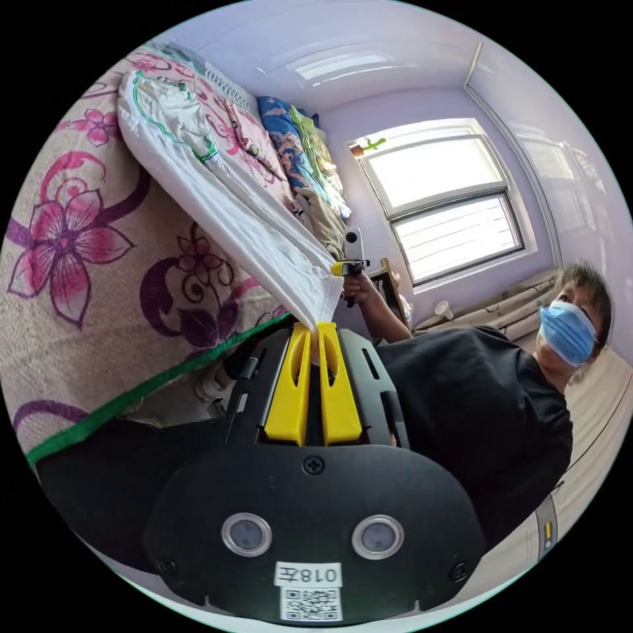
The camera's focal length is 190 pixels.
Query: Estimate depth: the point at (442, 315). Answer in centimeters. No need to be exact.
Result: 160
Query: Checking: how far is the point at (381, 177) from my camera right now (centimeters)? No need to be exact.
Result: 165
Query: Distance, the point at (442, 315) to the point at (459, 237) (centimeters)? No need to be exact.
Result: 101
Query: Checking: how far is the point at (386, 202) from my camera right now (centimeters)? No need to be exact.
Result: 171
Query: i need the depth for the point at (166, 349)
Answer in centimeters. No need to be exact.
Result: 17
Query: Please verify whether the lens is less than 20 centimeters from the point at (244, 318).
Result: No.
